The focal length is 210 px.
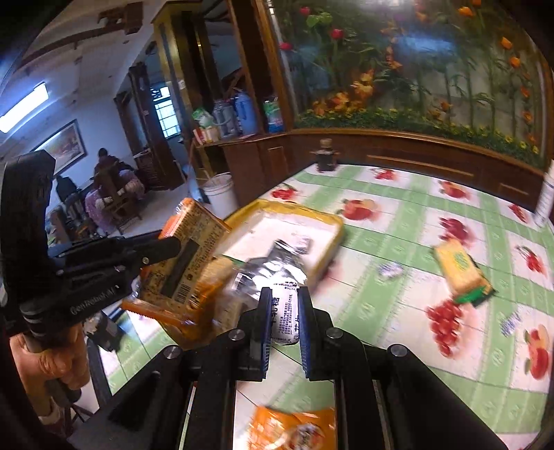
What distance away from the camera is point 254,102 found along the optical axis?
135.0 cm

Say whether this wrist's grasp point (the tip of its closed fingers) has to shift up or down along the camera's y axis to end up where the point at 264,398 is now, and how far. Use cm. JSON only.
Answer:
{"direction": "down", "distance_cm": 13.1}

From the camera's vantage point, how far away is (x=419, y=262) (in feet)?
0.89

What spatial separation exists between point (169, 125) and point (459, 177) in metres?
5.52

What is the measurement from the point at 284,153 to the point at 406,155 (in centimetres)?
85.0

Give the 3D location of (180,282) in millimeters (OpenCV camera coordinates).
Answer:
(-97, 41, 183)

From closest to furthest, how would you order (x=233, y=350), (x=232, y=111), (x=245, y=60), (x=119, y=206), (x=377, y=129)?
1. (x=233, y=350)
2. (x=377, y=129)
3. (x=245, y=60)
4. (x=232, y=111)
5. (x=119, y=206)

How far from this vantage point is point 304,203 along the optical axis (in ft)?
1.56

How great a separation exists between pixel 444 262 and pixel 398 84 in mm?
1126

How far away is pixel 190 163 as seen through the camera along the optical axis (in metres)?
2.13

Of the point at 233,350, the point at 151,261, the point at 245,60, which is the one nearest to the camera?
the point at 233,350

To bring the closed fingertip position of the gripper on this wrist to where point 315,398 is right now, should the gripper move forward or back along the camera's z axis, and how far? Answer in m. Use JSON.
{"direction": "forward", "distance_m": 0.039}

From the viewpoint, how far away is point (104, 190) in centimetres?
211.8

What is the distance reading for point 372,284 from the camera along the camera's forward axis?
267 millimetres

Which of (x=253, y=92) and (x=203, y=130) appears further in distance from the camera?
(x=203, y=130)

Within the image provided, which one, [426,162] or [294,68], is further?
[294,68]

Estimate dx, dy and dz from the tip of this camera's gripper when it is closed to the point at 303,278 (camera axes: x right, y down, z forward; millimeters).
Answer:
(24, 12, 123)

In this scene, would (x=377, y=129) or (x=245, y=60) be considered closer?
(x=377, y=129)

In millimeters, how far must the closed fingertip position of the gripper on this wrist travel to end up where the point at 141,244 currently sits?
116

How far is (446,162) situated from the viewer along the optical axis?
33.52 inches

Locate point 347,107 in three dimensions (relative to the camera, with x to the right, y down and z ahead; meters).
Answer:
(0.390, -0.786, 1.066)

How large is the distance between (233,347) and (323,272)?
0.24 meters

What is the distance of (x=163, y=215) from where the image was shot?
100.91 inches

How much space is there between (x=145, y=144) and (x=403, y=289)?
4.78 meters

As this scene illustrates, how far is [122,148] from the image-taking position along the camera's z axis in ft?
11.26

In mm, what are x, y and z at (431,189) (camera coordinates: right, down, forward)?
(363, -121, 419)

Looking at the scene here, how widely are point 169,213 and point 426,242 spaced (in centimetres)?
288.0
